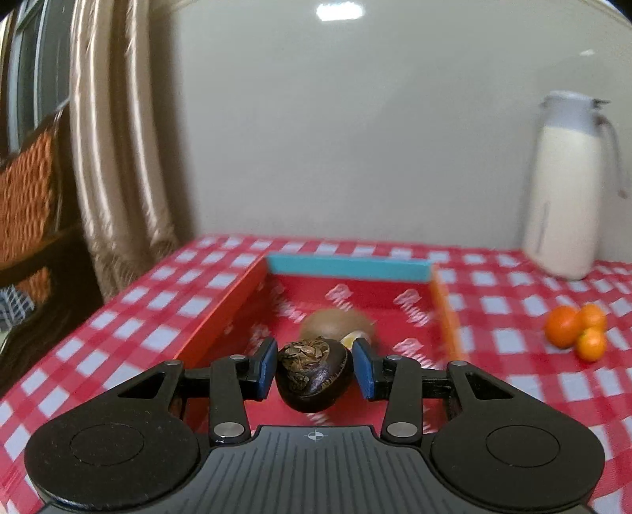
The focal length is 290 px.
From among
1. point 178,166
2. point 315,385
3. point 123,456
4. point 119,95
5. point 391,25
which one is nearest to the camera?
point 123,456

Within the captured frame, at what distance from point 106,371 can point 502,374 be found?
0.357 metres

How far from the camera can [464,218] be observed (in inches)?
17.91

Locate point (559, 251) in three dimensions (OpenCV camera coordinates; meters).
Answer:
(0.339, -0.030, 0.304)

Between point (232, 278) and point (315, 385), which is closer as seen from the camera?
point (315, 385)

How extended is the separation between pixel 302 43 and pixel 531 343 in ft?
1.778

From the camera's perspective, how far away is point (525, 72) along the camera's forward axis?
30.7 centimetres

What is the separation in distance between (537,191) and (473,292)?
0.188 m

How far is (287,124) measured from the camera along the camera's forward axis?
46.7cm

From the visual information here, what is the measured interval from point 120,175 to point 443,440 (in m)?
0.626

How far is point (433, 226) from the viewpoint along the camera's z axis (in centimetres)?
47.8

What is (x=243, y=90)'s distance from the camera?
17.89 inches

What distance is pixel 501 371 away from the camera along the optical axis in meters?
0.203

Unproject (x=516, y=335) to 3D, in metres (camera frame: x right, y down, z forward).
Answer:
(0.198, 0.062, 0.237)

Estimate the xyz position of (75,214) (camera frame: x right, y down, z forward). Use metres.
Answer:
(-0.576, -0.141, 0.525)

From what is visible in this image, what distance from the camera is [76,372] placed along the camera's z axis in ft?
0.696

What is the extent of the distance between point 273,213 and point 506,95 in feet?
1.560

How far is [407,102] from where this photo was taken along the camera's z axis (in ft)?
1.313

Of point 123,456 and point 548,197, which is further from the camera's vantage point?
point 548,197

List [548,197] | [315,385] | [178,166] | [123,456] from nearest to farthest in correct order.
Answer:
[123,456], [315,385], [548,197], [178,166]

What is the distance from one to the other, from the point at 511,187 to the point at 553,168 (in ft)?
0.416

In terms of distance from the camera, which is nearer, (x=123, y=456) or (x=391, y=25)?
(x=123, y=456)

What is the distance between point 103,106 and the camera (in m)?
0.383
